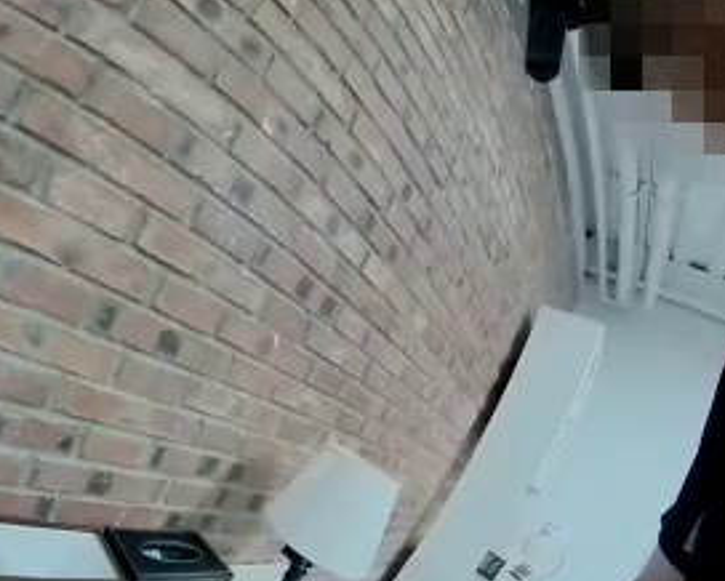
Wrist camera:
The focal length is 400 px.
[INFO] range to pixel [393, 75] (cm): 80.6
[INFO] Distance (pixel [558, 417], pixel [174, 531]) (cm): 149.5
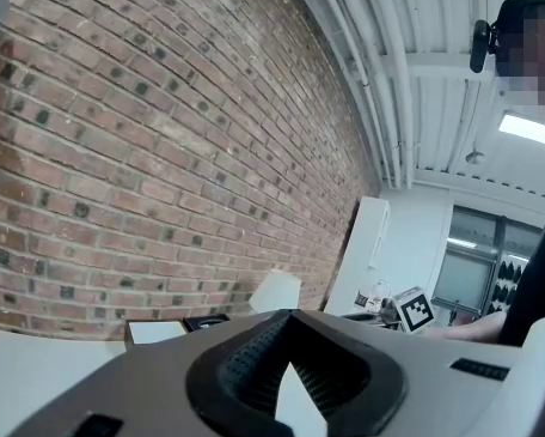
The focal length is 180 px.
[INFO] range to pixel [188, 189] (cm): 56.2
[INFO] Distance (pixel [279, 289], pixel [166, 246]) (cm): 46.3
